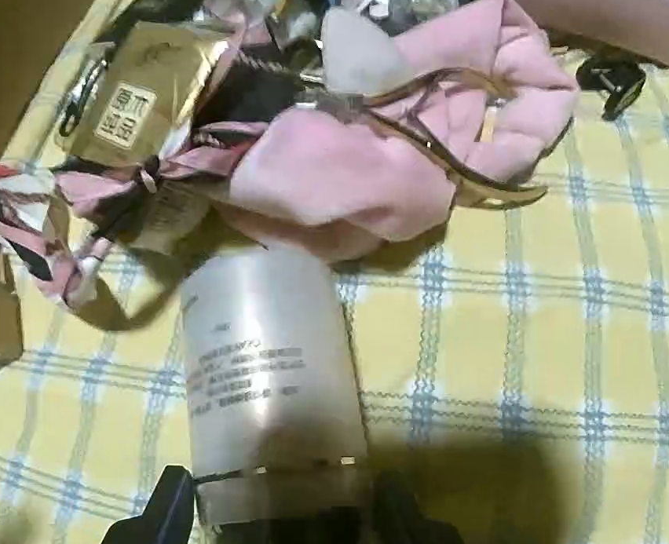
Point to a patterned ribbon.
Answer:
(42, 213)

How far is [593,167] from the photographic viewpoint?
0.177 meters

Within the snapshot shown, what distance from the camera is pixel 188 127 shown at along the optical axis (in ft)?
0.439

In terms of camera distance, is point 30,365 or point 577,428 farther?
point 30,365

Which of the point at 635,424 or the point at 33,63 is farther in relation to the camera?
the point at 33,63

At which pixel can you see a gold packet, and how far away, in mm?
(136, 104), 137 mm

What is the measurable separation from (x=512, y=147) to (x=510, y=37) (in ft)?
0.182

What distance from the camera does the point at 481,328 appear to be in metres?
0.153

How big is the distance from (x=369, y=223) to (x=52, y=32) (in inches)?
10.24

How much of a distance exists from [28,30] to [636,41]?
0.336 metres

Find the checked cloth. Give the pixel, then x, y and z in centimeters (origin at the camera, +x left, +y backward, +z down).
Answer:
[568,363], at (-7.8, -14.4, 2.7)

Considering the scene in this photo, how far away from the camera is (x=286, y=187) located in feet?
0.437

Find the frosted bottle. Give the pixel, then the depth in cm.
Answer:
(269, 363), 11.4 cm

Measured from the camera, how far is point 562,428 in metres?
0.135

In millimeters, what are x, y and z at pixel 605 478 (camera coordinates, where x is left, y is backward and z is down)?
(-89, -126, 61)

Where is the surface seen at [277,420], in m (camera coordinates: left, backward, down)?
(0.013, -0.108, 0.034)

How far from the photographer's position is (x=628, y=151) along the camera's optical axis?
18.0 cm

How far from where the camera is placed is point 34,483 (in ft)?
0.464

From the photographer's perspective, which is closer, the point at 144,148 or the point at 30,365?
the point at 144,148

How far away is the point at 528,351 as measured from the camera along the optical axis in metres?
0.148

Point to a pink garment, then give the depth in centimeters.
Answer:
(366, 171), 13.5 centimeters

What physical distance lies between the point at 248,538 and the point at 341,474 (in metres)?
0.027
